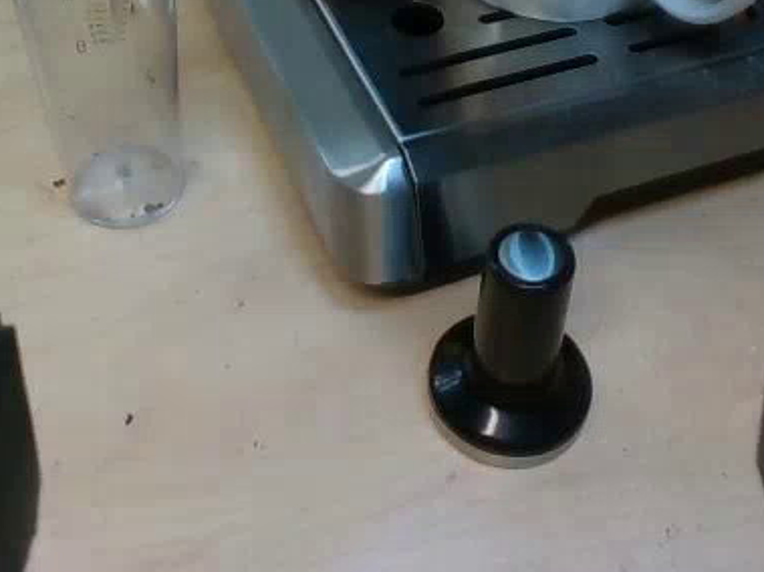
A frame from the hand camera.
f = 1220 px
Prompt: Which vertical rule-of-thirds line is the tamper farther from: right or left?
Response: left

Prompt: If a hook dragged the tamper horizontally until it reached the nearer side edge of the picture, would it move right or left?
Response: right

